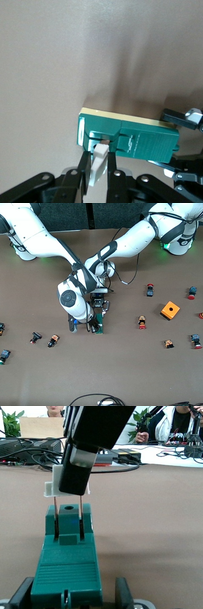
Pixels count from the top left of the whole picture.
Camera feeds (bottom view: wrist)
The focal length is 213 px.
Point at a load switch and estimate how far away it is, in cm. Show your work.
Location: (67, 571)
Endpoints: (36, 568), (97, 561)
Size in the image = sqrt((97 - 36)^2 + (568 - 561)^2) = 61 px
Actual size ≈ 4.2 cm
Depth = focal length * actual size / size in the image = 213 * 4.2 / 61 = 14.7 cm
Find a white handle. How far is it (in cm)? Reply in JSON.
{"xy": [51, 488], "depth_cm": 18.7}
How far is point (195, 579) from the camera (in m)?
0.181
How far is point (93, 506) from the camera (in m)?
0.336
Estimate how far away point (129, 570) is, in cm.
19.2
